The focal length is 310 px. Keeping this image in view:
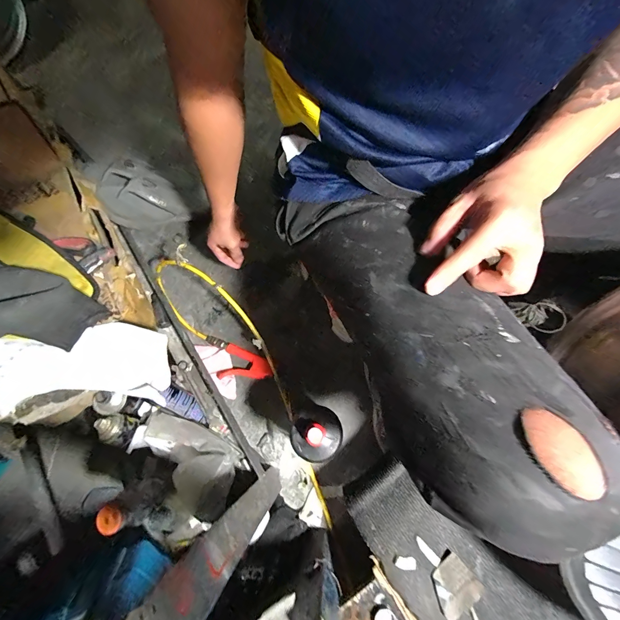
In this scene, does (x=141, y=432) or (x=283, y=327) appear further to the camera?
(x=283, y=327)

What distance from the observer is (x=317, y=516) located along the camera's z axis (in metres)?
0.618

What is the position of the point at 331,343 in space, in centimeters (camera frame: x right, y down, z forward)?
(5.4, 8.3, 76.2)

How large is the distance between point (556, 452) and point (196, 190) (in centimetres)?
99.2

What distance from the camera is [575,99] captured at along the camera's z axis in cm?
29.0

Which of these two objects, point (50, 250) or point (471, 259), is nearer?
point (471, 259)

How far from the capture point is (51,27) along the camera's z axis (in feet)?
3.963

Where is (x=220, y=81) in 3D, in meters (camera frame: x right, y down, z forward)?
(-0.101, -0.259, 0.347)

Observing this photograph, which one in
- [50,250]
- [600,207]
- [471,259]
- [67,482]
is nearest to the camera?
[471,259]

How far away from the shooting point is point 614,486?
0.176m

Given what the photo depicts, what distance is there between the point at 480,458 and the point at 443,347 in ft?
0.255

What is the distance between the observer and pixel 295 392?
0.736 m

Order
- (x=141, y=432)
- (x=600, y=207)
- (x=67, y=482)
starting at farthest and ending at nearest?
(x=67, y=482), (x=141, y=432), (x=600, y=207)

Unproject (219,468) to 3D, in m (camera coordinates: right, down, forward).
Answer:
(-0.151, 0.264, 0.512)

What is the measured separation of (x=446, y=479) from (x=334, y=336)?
0.540 meters

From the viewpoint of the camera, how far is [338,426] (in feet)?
1.550

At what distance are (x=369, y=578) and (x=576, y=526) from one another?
0.399 metres

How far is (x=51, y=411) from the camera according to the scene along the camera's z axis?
0.394 meters

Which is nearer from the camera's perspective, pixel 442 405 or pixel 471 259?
pixel 442 405

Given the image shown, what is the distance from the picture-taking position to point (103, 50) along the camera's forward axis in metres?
1.203

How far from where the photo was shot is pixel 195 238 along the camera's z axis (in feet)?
2.838

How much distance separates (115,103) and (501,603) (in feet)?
6.106

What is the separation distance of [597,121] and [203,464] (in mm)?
676
